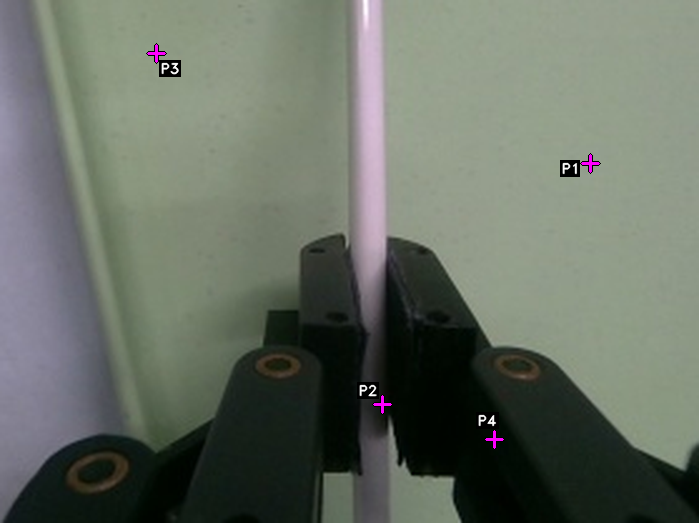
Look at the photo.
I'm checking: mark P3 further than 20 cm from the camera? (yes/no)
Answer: No
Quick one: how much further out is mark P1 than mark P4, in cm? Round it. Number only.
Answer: 10
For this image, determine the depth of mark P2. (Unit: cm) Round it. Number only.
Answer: 9
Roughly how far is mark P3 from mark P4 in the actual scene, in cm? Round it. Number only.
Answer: 10
